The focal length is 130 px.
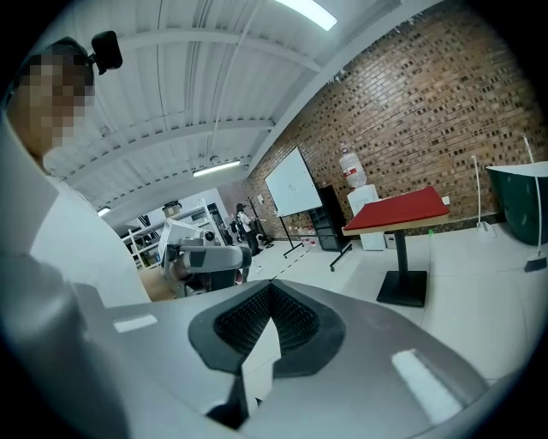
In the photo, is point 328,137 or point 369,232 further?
point 328,137

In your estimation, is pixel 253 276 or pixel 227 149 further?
pixel 227 149

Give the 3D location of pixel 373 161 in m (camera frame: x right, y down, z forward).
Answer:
(1.332, -0.738, 1.389)

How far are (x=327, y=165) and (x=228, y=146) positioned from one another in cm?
237.9

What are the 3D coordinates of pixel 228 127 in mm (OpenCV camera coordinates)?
(-831, -1660, 2043)

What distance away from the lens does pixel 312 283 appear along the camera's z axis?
60.18 inches

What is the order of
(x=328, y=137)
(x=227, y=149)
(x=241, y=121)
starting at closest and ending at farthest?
(x=328, y=137) → (x=241, y=121) → (x=227, y=149)

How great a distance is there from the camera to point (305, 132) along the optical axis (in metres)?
2.03

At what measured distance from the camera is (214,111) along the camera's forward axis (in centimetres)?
168.0

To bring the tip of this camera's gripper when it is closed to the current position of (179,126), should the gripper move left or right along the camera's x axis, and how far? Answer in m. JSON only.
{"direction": "left", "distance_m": 1.531}

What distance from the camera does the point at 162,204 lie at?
283.2 cm

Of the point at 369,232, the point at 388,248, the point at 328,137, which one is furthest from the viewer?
the point at 328,137

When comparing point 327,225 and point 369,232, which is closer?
point 369,232

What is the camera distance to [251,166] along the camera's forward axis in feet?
12.95

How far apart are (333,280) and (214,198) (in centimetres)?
471.0

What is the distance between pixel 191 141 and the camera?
2093 mm

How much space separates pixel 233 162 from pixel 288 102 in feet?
5.95

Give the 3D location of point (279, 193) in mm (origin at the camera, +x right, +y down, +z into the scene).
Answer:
(118, -447, 2387)

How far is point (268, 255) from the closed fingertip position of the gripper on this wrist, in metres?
3.24

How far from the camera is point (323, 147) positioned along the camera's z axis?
190.3cm

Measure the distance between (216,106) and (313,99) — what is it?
156.3cm

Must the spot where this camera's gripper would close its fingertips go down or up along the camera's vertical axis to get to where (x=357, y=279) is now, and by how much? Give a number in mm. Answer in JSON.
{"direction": "down", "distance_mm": 628}

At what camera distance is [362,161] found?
1511mm

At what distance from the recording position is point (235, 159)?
12.212ft

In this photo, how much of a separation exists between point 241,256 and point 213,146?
2.78m

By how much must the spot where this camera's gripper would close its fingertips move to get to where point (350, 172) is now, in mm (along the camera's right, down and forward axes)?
(965, -605, 1315)

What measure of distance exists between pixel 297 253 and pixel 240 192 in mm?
3239
